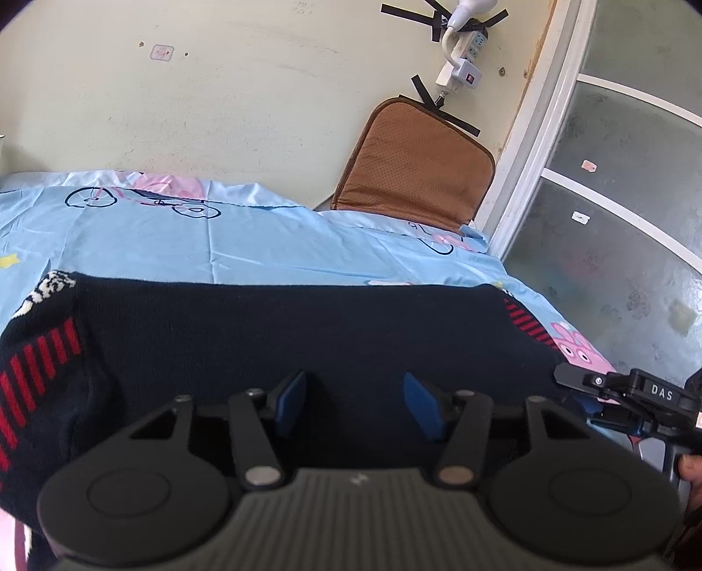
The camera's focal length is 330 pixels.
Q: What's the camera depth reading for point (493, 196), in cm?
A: 72.8 cm
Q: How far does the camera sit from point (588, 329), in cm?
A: 54.3 cm
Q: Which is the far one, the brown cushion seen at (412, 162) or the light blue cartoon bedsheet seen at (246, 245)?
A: The brown cushion
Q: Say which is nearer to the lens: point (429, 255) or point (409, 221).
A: Point (429, 255)
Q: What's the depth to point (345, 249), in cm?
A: 41.1 cm
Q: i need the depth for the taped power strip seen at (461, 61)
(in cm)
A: 44.9 cm
